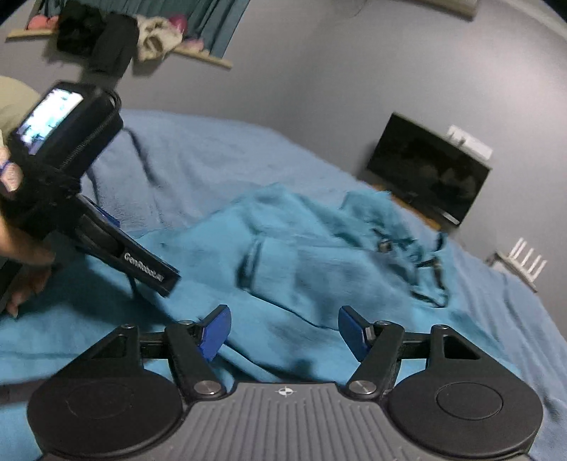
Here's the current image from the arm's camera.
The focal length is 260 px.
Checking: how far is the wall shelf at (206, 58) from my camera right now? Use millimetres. 1522 mm
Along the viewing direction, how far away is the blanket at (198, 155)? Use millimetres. 439 mm
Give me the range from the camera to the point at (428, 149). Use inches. 57.5 in
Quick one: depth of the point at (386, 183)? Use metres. 1.751 m
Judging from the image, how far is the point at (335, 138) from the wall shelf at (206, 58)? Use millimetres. 1221 mm
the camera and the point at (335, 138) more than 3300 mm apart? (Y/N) N
